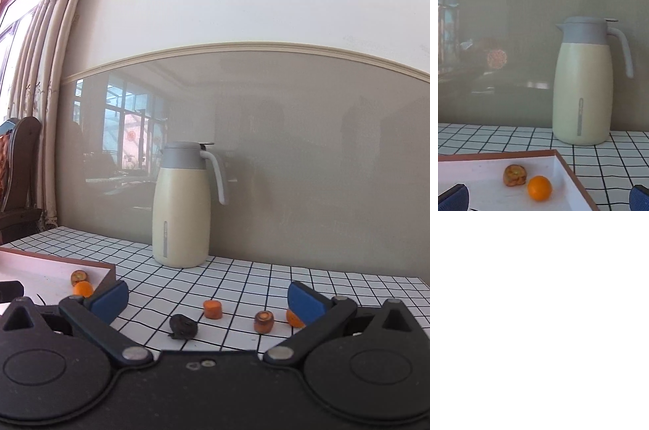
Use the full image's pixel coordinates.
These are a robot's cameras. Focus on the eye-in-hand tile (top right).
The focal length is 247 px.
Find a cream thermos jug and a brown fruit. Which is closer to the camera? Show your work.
Cream thermos jug: pixel (583, 84), depth ~ 48.6 cm
Brown fruit: pixel (515, 175), depth ~ 35.5 cm
Depths: 35.5 < 48.6
Answer: brown fruit
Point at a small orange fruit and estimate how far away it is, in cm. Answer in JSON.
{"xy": [539, 188], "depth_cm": 32.0}
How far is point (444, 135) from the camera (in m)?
0.555
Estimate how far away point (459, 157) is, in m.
0.356
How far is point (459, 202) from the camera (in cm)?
11.9
